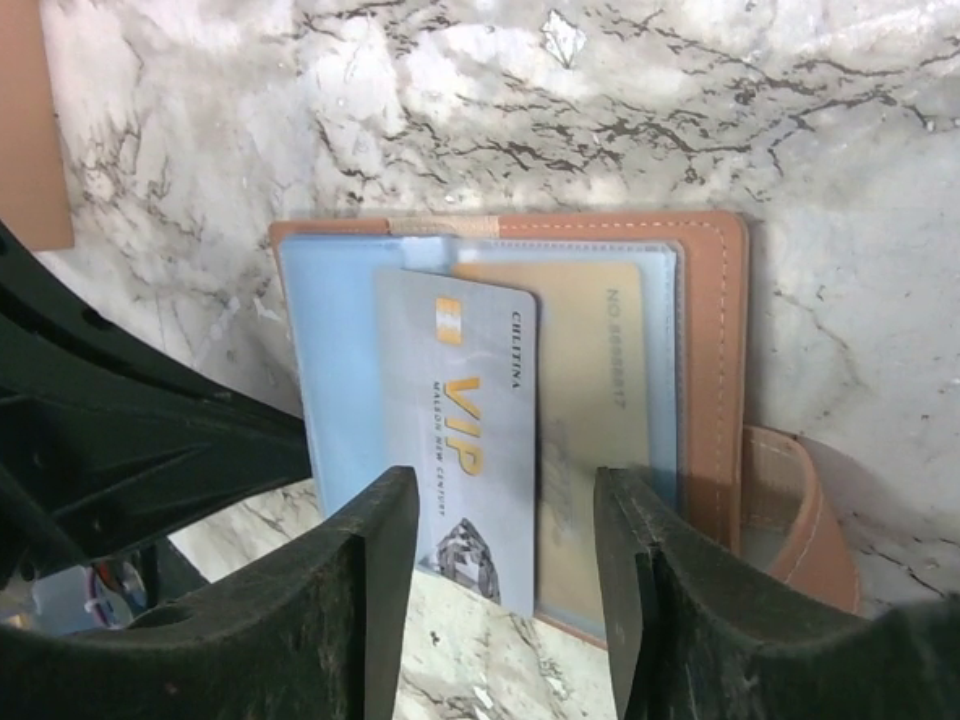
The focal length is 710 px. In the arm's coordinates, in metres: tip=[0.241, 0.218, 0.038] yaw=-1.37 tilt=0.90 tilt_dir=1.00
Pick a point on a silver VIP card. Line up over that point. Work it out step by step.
Silver VIP card: pixel (456, 325)
Going straight down, the gripper lands at: (565, 454)
Gap right in the image: about -0.032 m
Gap up in the image: about 0.026 m
Image right, in the arm's axes = (cos(yaw), sin(yaw)) = (cos(-1.37), sin(-1.37)) = (0.199, -0.980)
Image up, in the arm's axes = (-sin(yaw), cos(yaw)) = (0.980, 0.199)
Move = gap right * image right + gap up * image up = -0.032 * (0.199, -0.980) + 0.026 * (0.980, 0.199) = (0.019, 0.037) m
Target = tip + move = (0.241, 0.218) + (0.019, 0.037) = (0.260, 0.255) m
Length of the move = sqrt(0.019^2 + 0.037^2) = 0.042 m
Lined up to begin with (within 0.02 m)? 0.042 >= 0.02, so no
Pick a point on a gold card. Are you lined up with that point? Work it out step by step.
Gold card: pixel (589, 372)
Going straight down, the gripper lands at: (565, 454)
Gap right in the image: about 0.007 m
Gap up in the image: about 0.021 m
Image right, in the arm's axes = (cos(yaw), sin(yaw)) = (cos(-1.37), sin(-1.37)) = (0.199, -0.980)
Image up, in the arm's axes = (-sin(yaw), cos(yaw)) = (0.980, 0.199)
Move = gap right * image right + gap up * image up = 0.007 * (0.199, -0.980) + 0.021 * (0.980, 0.199) = (0.022, -0.003) m
Target = tip + move = (0.241, 0.218) + (0.022, -0.003) = (0.263, 0.215) m
Length of the move = sqrt(0.022^2 + (-0.003)^2) = 0.022 m
Lined up (within 0.02 m)? 0.022 >= 0.02, so no
